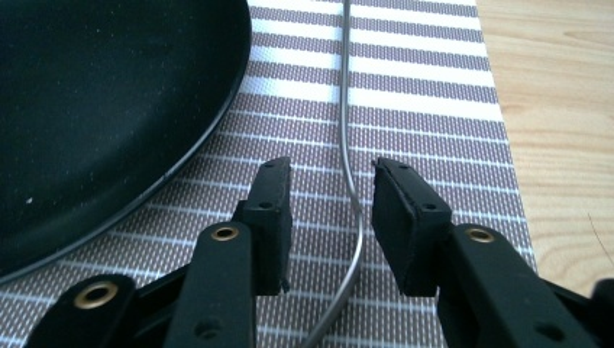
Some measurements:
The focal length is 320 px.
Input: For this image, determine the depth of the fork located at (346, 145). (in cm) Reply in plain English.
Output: Estimated at 13.9 centimeters.
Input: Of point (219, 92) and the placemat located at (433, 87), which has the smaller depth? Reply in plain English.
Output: That would be point (219, 92).
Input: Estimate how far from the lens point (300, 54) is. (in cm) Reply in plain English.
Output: It's roughly 16.7 centimeters from the lens.
